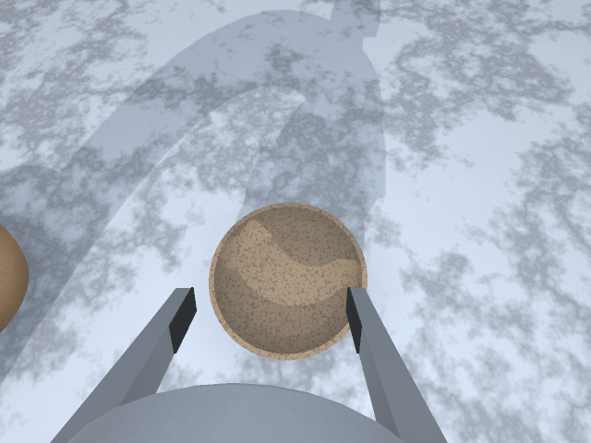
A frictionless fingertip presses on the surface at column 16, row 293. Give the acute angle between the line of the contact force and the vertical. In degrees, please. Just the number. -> 65
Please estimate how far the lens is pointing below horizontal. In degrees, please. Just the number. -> 66
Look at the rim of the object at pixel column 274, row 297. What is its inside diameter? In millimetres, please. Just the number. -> 85
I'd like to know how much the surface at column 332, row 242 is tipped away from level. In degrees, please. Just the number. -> 51
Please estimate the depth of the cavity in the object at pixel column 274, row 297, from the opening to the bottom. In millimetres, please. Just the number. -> 19
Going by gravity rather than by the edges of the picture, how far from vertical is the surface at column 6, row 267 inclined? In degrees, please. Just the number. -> 10
